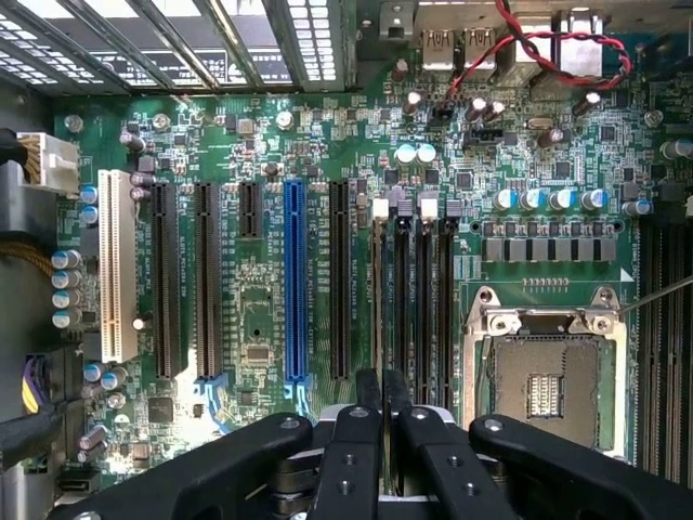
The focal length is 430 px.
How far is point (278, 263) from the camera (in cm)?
20.3
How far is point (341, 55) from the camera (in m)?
0.16
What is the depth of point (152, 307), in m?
0.20
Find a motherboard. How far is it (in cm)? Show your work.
Position in the image: (277, 244)
Edge pixels: (79, 282), (639, 256)
Span in pixels = √((639 - 79)² + (282 - 256)²) = 561 px
Actual span ≈ 26.6 cm
Distance from the camera = focal length × actual span / span in pixels = 430 × 26.6 / 561 = 20.4 cm
